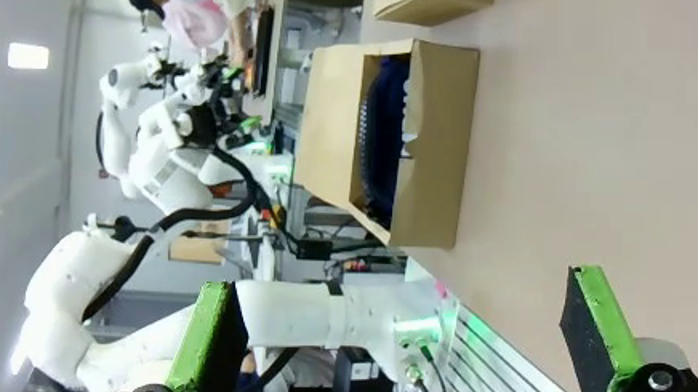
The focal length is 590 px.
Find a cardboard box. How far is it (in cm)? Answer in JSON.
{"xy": [442, 71], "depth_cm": 65.9}
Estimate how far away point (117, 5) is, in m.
5.348
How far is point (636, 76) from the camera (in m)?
0.419
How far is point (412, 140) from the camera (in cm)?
65.6
